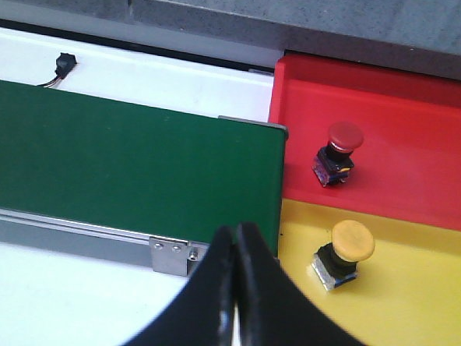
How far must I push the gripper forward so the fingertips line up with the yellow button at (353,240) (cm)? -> about 19.0 centimetres
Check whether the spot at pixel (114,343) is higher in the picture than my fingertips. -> no
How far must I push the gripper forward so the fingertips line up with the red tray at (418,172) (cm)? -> about 35.1 centimetres
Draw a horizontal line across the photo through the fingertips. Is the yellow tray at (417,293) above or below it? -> below
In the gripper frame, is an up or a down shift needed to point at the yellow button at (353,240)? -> down
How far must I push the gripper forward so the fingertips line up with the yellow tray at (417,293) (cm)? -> about 21.7 centimetres
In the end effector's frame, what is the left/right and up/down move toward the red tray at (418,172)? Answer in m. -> right by 0.228 metres; down by 0.127 metres
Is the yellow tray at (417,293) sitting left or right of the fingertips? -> right
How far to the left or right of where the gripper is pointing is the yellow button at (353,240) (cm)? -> right by 10.0 centimetres
